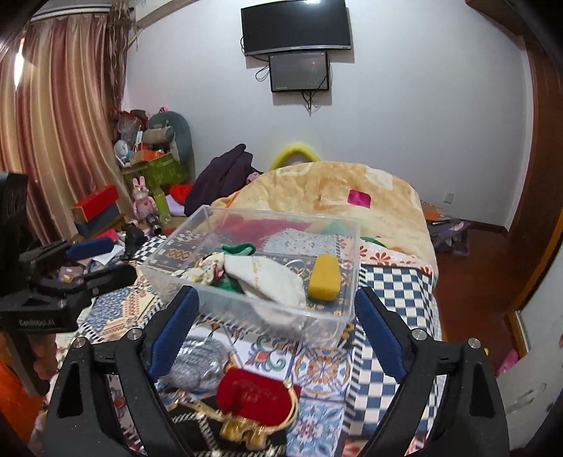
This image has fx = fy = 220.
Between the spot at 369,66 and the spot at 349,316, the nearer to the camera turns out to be the spot at 349,316.
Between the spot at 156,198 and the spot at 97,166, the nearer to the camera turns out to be the spot at 156,198.
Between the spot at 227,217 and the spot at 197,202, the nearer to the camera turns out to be the spot at 227,217.
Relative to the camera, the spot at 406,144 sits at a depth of one hundred twenty-six centimetres.
